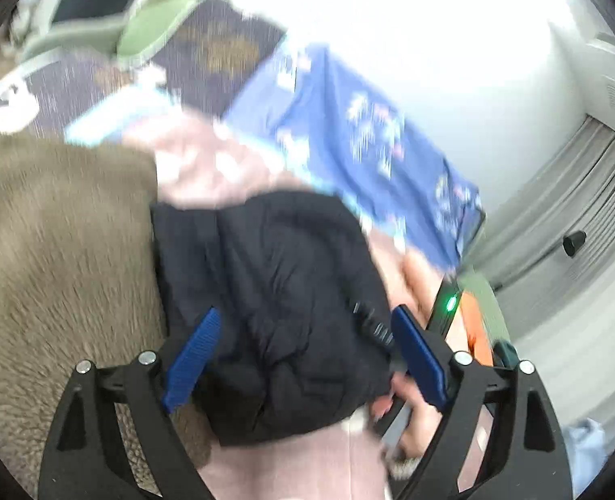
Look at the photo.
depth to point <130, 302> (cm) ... 15
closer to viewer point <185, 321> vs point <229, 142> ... point <185, 321>
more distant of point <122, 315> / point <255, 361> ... point <255, 361>
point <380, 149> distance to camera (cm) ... 101
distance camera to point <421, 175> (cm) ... 111
